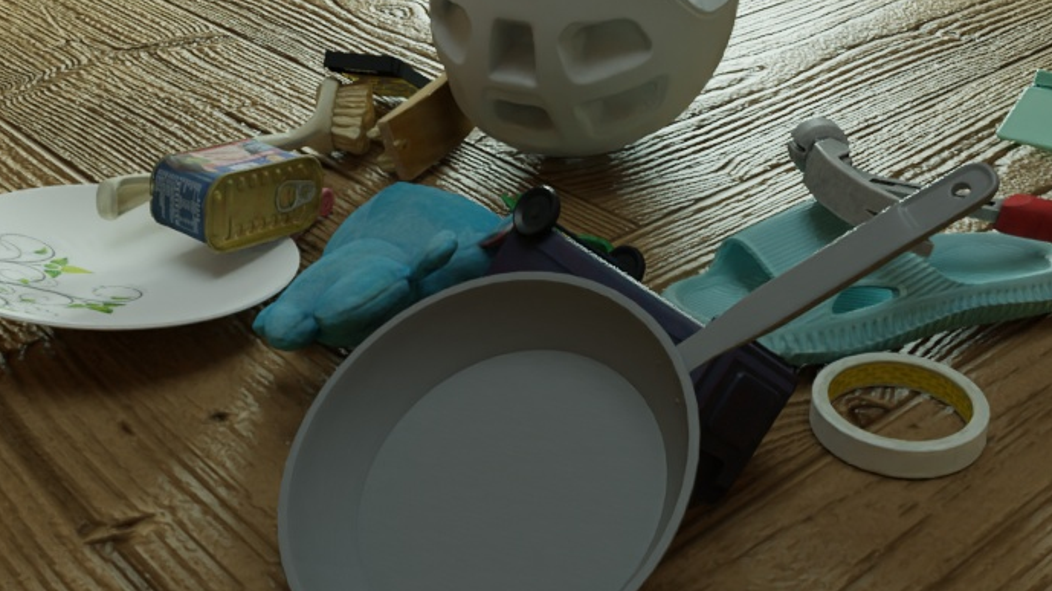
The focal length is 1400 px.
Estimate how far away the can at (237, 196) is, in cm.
91.2
